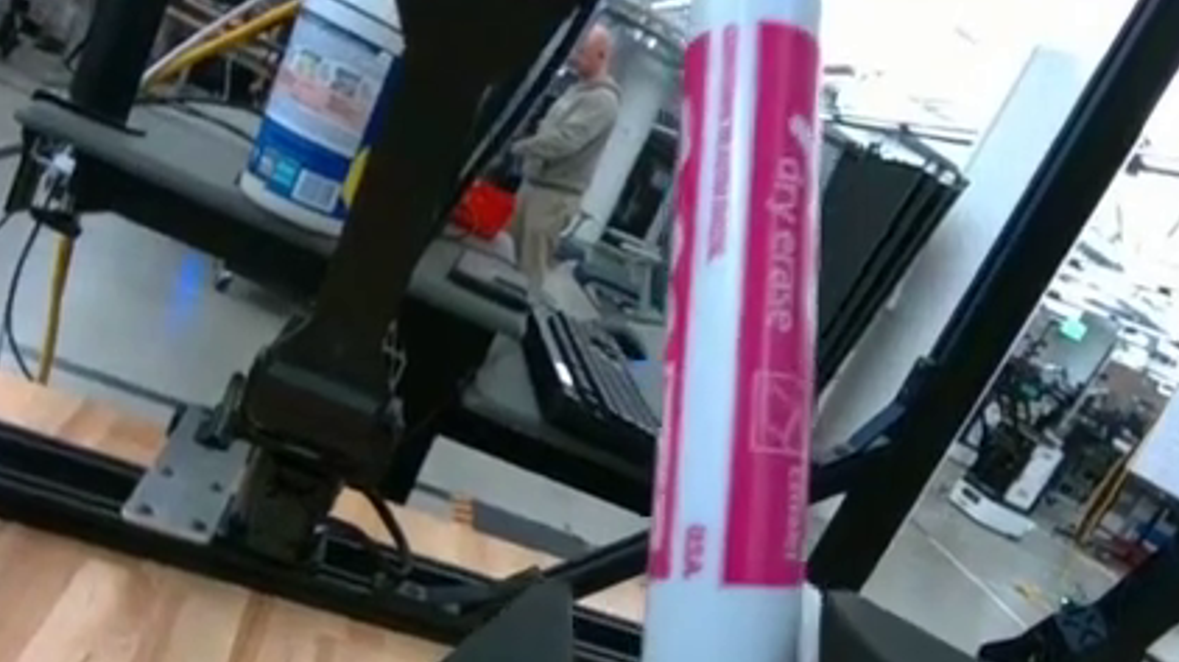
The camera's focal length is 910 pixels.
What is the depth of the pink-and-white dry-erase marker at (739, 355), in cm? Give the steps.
True span ~ 1.8 cm
Edges: (667, 352), (812, 360)
Span in pixels = sqrt((812 - 667)**2 + (360 - 352)**2) = 145 px
Depth = focal length * true span / span in pixels = 910 * 1.8 / 145 = 11.3 cm
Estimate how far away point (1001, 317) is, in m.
0.567
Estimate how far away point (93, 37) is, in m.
0.773
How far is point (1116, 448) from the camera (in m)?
4.646
